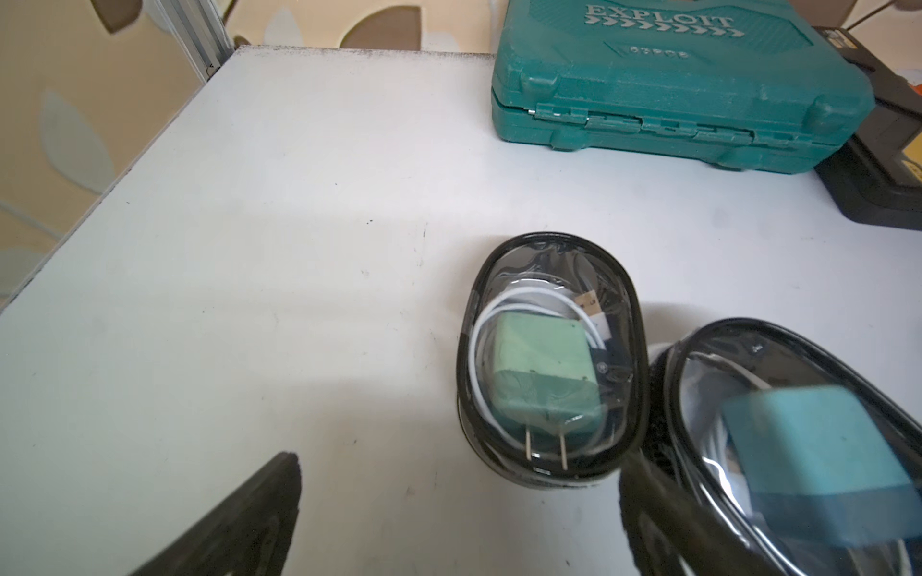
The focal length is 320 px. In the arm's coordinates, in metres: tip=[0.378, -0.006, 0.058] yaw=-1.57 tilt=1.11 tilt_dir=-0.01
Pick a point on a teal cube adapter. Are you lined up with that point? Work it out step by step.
Teal cube adapter: pixel (545, 385)
Spot straight below the gripper: (456, 489)
Offset right in the image ≈ 0.033 m
Offset up in the image ≈ 0.028 m
Image right, in the arm's axes = (cos(yaw), sin(yaw)) = (cos(-1.57), sin(-1.57)) = (0.001, -1.000)
Image up, in the arm's axes = (-sin(yaw), cos(yaw)) = (1.000, 0.001)
Move = offset right × image right + offset up × image up = 0.033 × (0.001, -1.000) + 0.028 × (1.000, 0.001) = (0.028, -0.033) m
New position = tip + move = (0.378, -0.006) + (0.028, -0.033) = (0.406, -0.039) m
Length of the move = √(0.028² + (-0.033)²) = 0.043 m
Lined up (within 0.02 m)? 0.043 ≥ 0.02, so no
